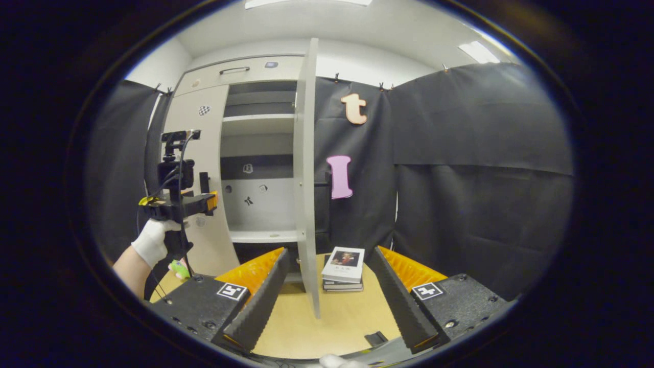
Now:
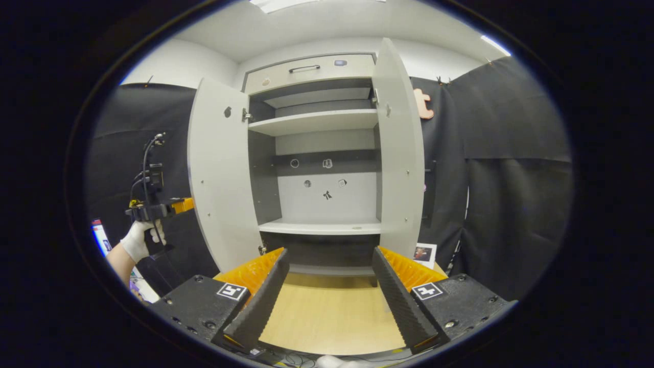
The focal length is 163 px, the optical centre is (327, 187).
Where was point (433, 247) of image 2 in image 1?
[360, 251]
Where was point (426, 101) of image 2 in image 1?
[361, 106]
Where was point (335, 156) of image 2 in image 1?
[256, 160]
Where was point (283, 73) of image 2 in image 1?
[214, 74]
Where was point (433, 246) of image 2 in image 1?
[361, 251]
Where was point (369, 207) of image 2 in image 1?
[288, 214]
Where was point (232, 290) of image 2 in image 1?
on the gripper
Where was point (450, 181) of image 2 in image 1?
[378, 186]
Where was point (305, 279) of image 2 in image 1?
hidden
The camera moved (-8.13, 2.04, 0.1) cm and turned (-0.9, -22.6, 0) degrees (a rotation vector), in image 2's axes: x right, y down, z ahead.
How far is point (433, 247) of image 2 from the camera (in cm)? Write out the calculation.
In image 1: (360, 251)
Lens distortion: too large to triangulate
Depth by eye ≈ 70.3 cm
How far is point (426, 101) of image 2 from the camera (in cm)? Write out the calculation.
In image 1: (361, 106)
Lens distortion: too large to triangulate
Depth by eye ≈ 87.7 cm
